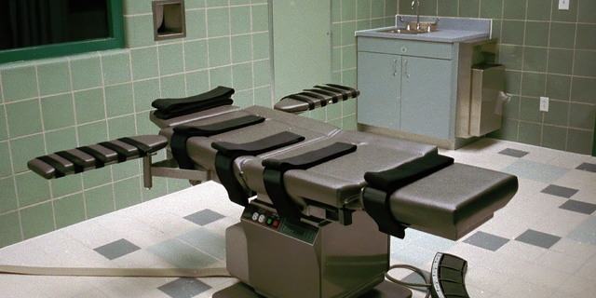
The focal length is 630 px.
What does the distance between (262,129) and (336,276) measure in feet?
2.48

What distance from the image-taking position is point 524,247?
340 cm

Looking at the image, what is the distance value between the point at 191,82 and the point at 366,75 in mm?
1749

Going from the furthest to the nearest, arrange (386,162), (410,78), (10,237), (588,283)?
(410,78)
(10,237)
(588,283)
(386,162)

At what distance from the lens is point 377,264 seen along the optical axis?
9.05 ft

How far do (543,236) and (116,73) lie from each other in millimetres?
2680

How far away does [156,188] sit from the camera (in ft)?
13.8

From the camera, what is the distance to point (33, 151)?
357 cm

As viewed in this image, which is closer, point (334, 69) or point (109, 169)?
point (109, 169)

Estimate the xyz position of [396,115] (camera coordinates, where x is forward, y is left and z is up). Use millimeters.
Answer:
(5293, -825, 286)

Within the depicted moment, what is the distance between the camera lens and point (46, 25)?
364cm

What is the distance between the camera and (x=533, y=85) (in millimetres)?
5043

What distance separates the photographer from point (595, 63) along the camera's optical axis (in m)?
4.71

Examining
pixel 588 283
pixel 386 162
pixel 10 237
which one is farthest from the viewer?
pixel 10 237

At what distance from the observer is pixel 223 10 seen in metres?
4.31

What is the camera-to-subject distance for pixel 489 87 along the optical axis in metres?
4.97

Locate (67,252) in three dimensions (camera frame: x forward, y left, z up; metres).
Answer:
(3.45, 1.26, -0.57)

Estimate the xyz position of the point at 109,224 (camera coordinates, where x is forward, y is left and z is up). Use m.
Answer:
(3.80, 1.14, -0.46)

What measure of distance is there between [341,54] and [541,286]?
9.30 feet

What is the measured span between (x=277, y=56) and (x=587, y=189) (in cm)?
236

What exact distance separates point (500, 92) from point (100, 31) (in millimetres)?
3155

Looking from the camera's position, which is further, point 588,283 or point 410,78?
point 410,78

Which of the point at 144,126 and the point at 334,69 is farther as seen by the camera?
the point at 334,69
